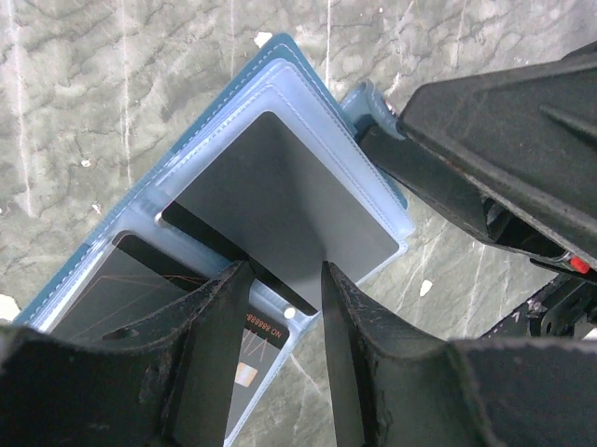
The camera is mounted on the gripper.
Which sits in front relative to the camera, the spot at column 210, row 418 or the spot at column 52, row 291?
the spot at column 210, row 418
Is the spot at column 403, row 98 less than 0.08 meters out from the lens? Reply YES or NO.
NO
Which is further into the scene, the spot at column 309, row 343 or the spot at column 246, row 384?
the spot at column 309, row 343
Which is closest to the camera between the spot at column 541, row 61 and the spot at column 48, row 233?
the spot at column 48, row 233
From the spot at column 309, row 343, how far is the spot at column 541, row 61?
0.208 meters
